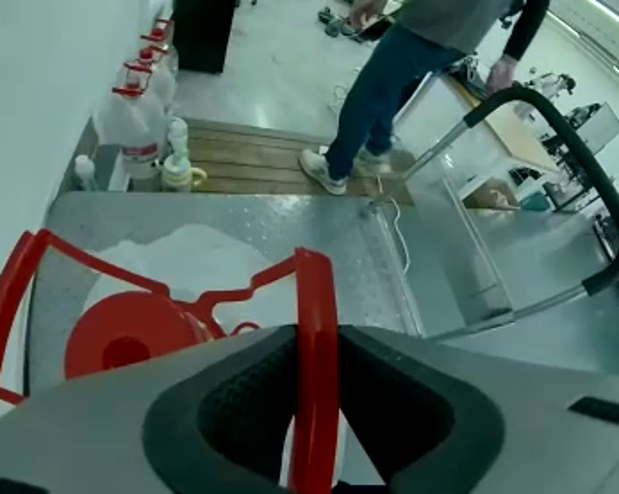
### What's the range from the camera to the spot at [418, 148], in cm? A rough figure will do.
214 centimeters

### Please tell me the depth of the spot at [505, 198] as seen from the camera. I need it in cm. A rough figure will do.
196 centimeters

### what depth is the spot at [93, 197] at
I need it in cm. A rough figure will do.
63 centimeters

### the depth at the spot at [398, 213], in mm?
1311 millimeters

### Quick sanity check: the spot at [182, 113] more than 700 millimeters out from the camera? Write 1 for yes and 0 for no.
1

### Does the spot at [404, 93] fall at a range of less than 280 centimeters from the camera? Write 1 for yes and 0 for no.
1

